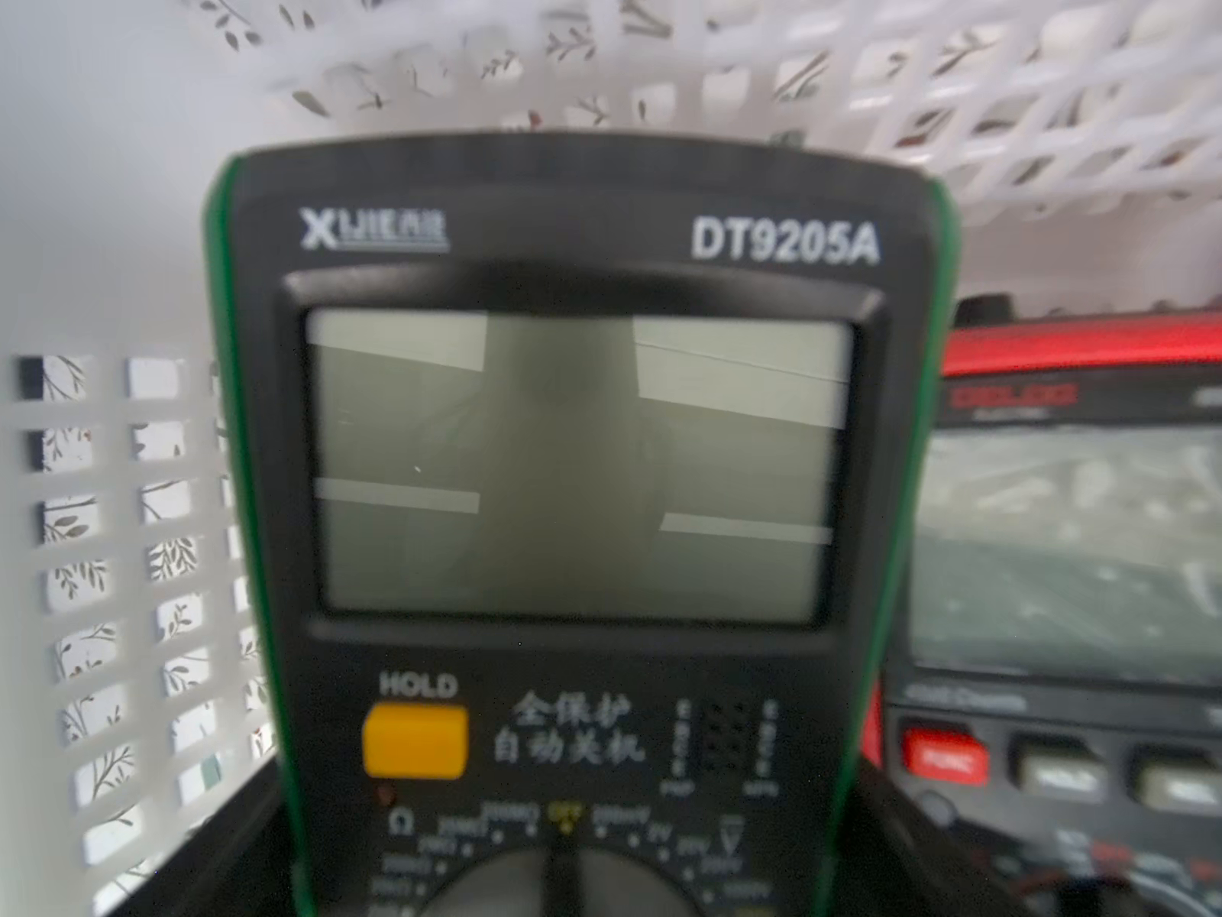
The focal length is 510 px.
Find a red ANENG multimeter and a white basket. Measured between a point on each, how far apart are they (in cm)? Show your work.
Red ANENG multimeter: at (1083, 711), depth ≈ 8.1 cm
White basket: at (29, 131), depth ≈ 6.8 cm
Gap across the image ≈ 17.3 cm
Depth gap = 8.1 - 6.8 = 1.3 cm
Total distance = √(gap across the image² + depth gap²) = √(17.3² + 1.3²) = 17.3 cm
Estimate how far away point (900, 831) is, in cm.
6.5
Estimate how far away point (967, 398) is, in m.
0.082
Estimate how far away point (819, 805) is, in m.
0.064
